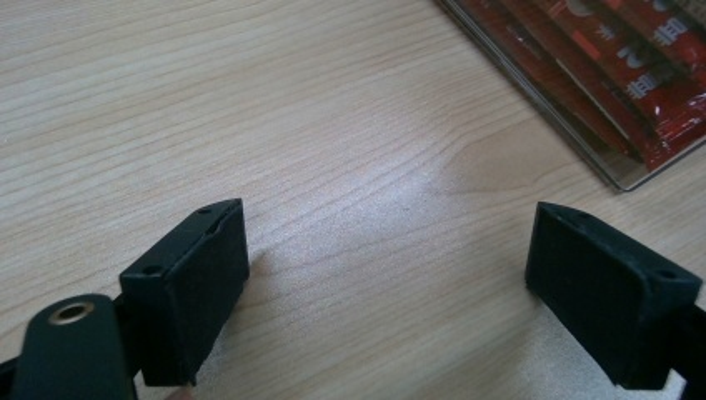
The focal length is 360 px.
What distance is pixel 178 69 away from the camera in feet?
0.528

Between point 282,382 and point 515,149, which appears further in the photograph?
point 515,149

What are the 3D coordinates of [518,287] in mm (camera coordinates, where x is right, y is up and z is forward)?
(61, -32, 134)

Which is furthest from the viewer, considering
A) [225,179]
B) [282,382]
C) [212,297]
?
[225,179]

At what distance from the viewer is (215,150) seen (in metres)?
0.147

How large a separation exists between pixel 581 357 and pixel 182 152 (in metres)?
0.167

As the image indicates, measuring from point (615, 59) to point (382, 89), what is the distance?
0.103 metres

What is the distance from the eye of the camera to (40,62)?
15.8cm

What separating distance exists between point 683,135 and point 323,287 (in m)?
0.154

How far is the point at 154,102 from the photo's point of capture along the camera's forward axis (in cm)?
15.3

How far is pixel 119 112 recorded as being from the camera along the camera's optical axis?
15.0cm

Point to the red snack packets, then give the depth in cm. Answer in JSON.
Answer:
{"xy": [658, 82], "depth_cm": 15.0}

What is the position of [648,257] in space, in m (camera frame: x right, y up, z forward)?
(0.058, -0.011, 0.071)

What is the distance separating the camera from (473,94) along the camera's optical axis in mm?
167

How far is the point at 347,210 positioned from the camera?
141 millimetres

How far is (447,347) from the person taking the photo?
0.408 feet

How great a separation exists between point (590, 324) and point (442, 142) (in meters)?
0.093

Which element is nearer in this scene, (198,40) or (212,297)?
(212,297)
